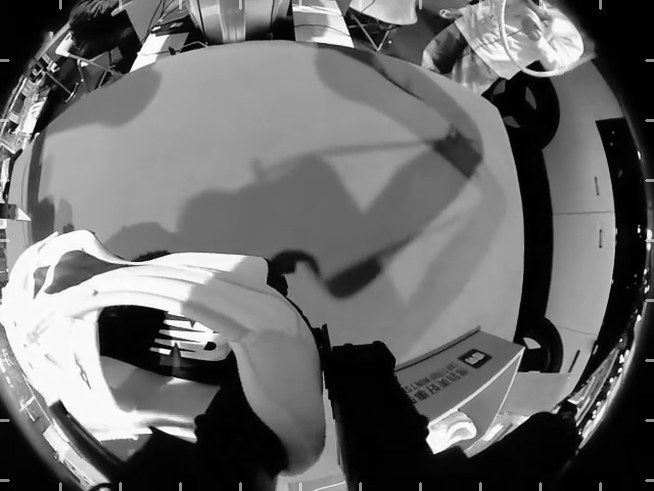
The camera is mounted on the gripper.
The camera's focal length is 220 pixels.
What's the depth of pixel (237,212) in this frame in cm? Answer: About 26.0 cm from the camera.
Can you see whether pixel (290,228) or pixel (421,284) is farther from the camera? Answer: Pixel (421,284), it's more distant.
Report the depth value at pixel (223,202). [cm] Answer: Somewhere near 25.5 cm.
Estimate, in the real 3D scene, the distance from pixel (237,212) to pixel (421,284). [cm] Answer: That's roughly 30.2 cm.
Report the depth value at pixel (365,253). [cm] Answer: It's 30.3 cm away.
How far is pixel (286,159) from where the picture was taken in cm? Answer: Around 27.3 cm.
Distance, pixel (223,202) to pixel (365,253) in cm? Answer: ~20.6 cm
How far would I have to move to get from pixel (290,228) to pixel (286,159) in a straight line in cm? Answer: It's about 9.5 cm.
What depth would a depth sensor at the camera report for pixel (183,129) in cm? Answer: 23.4 cm or so.
